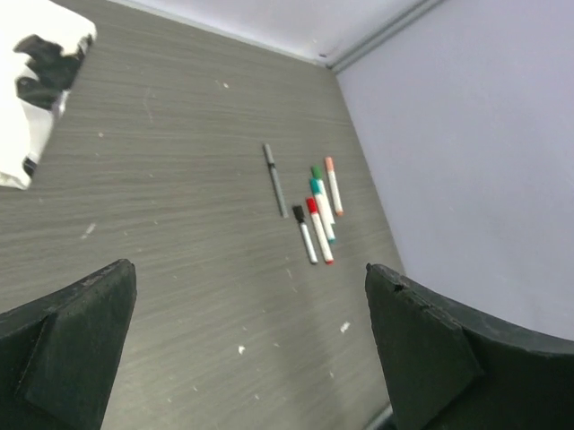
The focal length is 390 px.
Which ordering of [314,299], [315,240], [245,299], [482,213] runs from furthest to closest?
[482,213] > [315,240] > [314,299] > [245,299]

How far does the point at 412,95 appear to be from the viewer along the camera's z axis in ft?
2.882

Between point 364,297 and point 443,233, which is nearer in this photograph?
point 364,297

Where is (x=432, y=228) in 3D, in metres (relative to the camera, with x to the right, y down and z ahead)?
(0.317, 0.031, 0.875)

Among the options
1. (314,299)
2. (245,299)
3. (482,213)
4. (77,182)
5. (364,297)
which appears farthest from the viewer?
(482,213)

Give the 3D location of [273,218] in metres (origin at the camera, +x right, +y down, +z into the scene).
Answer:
(-0.022, 0.005, 0.626)

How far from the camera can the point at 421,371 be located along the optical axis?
3.90 inches

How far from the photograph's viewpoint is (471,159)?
2.677 feet

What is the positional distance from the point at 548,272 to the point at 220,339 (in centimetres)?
63.0

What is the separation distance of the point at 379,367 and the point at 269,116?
1.622 feet

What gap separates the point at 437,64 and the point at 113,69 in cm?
65.7

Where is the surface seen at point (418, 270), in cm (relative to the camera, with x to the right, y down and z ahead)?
(29.5, 12.7, 90.2)

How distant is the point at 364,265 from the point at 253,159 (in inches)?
12.36

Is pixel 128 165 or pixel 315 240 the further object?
pixel 315 240

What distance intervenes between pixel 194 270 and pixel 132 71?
0.932ft

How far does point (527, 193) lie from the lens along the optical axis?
0.762m

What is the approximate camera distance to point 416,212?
35.21 inches

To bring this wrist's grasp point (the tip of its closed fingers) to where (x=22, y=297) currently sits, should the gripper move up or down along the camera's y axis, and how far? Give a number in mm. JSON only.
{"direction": "down", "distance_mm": 58}

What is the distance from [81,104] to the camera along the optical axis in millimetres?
441

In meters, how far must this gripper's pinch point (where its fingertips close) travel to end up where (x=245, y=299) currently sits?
0.396

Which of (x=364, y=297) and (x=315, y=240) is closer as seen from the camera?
(x=315, y=240)

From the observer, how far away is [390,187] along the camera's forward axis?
3.038 ft

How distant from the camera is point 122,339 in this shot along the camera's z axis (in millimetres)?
128

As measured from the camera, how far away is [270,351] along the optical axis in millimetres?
534

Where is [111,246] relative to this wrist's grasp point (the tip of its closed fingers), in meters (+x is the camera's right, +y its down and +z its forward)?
(-0.180, 0.017, 0.266)

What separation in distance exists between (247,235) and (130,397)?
0.267 meters

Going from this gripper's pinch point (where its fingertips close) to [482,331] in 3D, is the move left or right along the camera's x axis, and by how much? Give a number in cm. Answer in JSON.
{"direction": "right", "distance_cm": 5.3}
